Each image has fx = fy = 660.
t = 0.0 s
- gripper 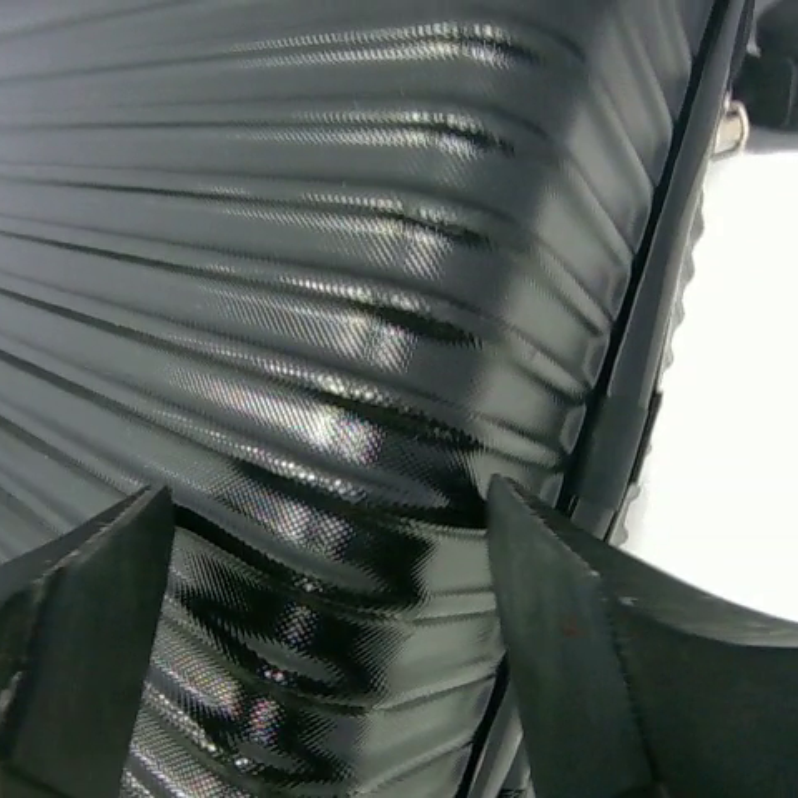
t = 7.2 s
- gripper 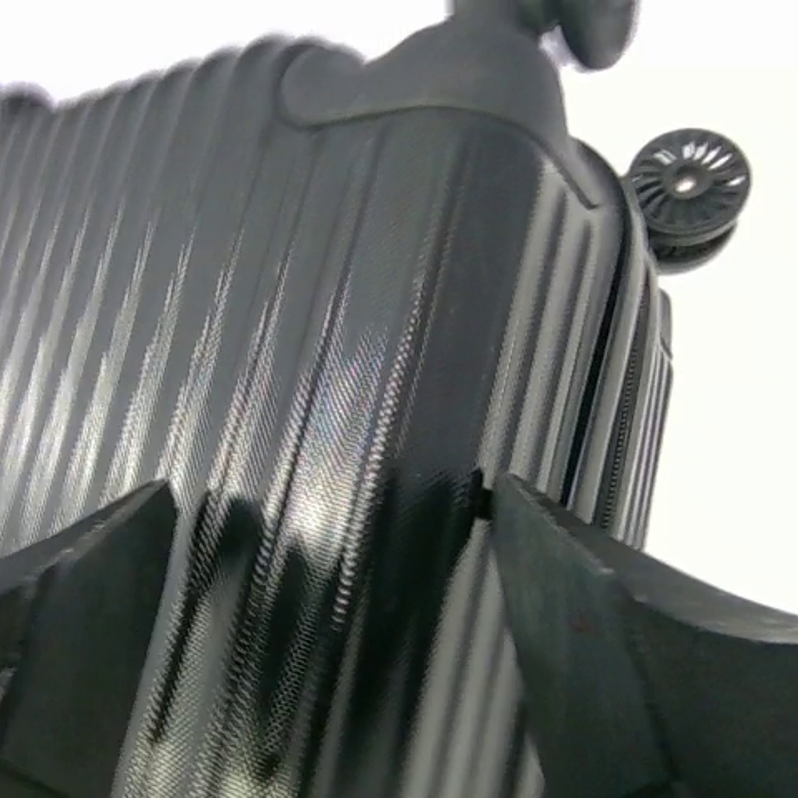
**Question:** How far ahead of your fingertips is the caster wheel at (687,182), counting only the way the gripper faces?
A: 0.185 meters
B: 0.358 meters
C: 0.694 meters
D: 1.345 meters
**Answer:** A

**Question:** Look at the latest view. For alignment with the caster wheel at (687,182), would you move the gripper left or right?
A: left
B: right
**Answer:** B

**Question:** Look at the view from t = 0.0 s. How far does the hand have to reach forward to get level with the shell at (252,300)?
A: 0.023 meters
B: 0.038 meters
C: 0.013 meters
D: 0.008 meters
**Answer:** B

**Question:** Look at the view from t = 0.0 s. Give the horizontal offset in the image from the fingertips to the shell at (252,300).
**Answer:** left: 0.019 meters

